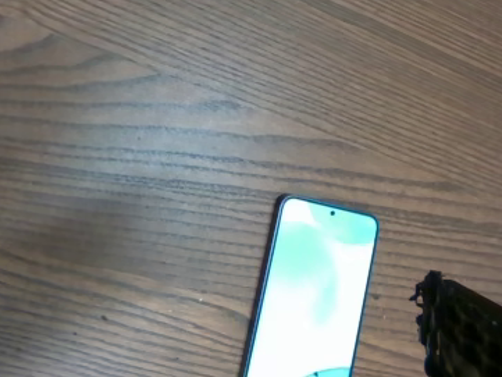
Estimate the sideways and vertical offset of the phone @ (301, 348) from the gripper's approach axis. right 0.058m and down 0.174m
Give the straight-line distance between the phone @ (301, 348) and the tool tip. 0.223m
